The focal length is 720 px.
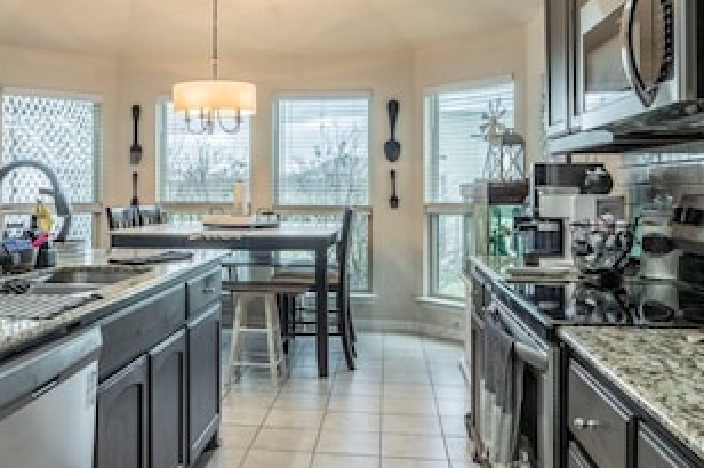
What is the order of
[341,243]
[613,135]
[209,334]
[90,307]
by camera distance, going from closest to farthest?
1. [90,307]
2. [613,135]
3. [209,334]
4. [341,243]

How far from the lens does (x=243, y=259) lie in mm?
5491

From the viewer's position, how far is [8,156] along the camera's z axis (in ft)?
17.2

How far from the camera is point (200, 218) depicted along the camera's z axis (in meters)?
6.05

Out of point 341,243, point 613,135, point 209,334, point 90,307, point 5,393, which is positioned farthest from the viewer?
point 341,243

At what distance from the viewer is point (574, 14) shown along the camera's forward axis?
2.56 metres

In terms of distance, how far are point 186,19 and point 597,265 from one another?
409cm

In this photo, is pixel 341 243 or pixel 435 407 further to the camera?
pixel 341 243

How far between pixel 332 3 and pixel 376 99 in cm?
94

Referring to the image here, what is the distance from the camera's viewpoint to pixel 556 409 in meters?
1.66

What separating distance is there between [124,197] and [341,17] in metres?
2.38

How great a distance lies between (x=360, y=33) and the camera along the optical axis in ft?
18.1

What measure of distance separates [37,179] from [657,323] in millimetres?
5039

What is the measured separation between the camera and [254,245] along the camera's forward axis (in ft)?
13.8

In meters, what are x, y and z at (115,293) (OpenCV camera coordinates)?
(-0.69, 0.17, 2.04)

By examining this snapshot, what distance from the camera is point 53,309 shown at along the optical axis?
1712mm

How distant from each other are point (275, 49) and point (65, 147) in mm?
1908

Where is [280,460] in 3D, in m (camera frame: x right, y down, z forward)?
(-0.32, 0.98, 3.18)

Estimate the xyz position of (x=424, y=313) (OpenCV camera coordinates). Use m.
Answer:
(0.54, 0.61, 5.77)

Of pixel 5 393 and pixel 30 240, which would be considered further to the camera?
pixel 30 240

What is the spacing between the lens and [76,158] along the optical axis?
576 centimetres

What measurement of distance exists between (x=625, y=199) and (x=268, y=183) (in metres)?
3.54
